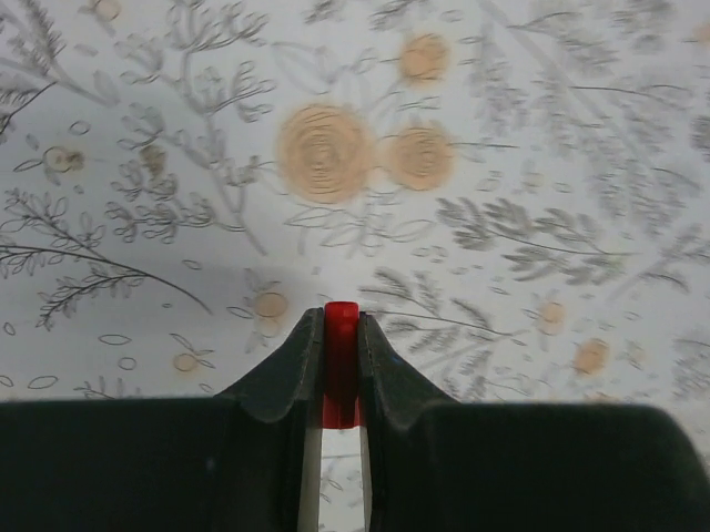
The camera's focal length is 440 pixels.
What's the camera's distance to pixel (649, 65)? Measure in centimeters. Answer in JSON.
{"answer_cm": 19.8}
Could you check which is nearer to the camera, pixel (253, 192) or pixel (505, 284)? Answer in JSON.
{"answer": "pixel (253, 192)"}
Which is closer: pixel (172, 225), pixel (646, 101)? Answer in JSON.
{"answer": "pixel (172, 225)"}
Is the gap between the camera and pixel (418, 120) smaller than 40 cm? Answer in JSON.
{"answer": true}
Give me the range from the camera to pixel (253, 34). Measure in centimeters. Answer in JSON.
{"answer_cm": 15.9}
